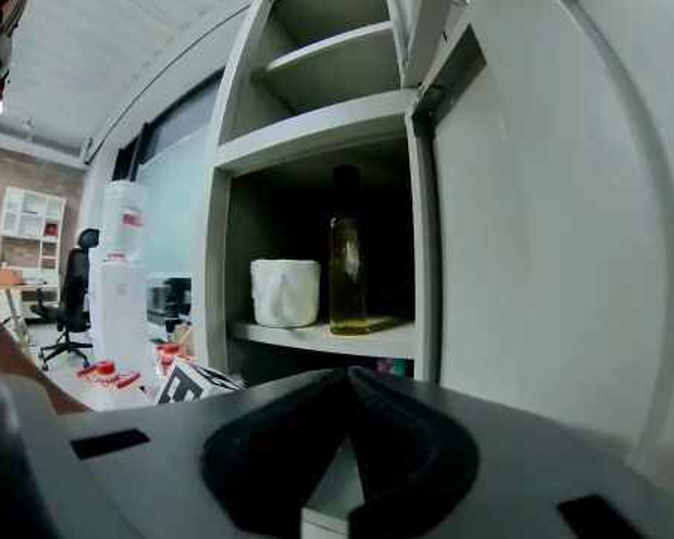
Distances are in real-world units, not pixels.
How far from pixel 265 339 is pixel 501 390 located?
0.846 ft

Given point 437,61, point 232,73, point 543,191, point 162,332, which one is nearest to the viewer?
point 543,191

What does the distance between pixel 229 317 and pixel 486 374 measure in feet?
0.980

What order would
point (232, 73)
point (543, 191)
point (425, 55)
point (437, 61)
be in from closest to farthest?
point (543, 191) < point (437, 61) < point (425, 55) < point (232, 73)

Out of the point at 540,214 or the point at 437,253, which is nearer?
the point at 540,214

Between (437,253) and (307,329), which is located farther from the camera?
(307,329)

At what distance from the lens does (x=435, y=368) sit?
0.164m

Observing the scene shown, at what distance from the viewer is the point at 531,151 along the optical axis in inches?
2.32

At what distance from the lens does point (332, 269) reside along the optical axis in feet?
0.850

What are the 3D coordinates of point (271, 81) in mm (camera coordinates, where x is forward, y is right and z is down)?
(335, -127, -348)

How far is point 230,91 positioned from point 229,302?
0.310 meters

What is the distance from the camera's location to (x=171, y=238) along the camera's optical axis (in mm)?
1628

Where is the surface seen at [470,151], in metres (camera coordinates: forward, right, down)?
(0.113, 0.080, -0.071)

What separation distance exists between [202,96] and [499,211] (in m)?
2.573

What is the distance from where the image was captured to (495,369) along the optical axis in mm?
100

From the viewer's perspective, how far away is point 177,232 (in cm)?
158.9

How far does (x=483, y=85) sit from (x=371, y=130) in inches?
4.57

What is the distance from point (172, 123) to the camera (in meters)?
1.813

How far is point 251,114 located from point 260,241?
0.212 metres

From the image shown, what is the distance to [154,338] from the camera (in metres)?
1.225

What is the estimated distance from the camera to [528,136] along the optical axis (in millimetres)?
58

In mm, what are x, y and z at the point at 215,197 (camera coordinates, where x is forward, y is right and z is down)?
(267, -158, -92)

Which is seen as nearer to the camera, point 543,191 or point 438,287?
point 543,191
